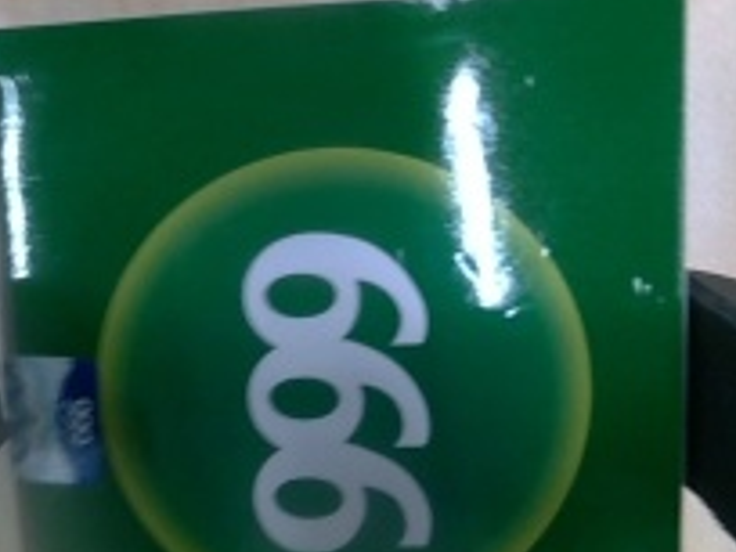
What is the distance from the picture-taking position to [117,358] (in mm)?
77

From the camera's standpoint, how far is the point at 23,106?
0.242ft

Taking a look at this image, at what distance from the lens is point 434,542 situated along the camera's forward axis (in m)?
0.080

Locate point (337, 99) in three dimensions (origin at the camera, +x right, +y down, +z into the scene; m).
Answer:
(-0.003, -0.017, 0.074)

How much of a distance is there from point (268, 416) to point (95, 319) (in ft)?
0.066

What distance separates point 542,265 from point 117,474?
1.86 inches

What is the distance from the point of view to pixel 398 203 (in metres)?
0.075

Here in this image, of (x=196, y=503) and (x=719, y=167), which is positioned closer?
(x=196, y=503)

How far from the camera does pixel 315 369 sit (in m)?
0.077

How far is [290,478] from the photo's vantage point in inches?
3.09

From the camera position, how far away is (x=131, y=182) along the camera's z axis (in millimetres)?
75

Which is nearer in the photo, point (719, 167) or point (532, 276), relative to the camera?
point (532, 276)

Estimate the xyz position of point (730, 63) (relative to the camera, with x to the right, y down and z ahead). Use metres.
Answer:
(0.069, -0.041, 0.162)

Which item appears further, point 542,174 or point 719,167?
point 719,167

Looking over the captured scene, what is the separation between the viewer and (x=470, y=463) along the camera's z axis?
7.9cm

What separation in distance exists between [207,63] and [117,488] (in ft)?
0.145

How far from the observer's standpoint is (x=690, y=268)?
0.167 meters

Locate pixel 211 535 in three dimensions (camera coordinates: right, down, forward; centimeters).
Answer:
(-1.6, 2.7, 7.9)

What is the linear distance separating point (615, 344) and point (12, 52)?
65 mm

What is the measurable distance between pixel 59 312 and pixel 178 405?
0.051 feet
